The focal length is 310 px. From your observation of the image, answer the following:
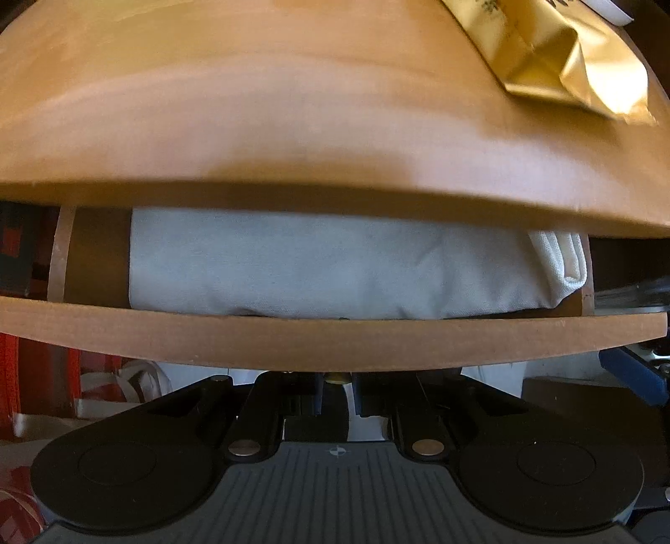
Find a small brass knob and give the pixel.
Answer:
(337, 378)

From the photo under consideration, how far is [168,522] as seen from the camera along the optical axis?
0.113 feet

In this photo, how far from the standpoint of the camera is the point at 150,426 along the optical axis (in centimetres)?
5.9

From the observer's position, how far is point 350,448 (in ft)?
0.202

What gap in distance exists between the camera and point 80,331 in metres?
0.057

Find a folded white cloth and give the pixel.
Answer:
(314, 272)

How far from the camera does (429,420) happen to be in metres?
0.067
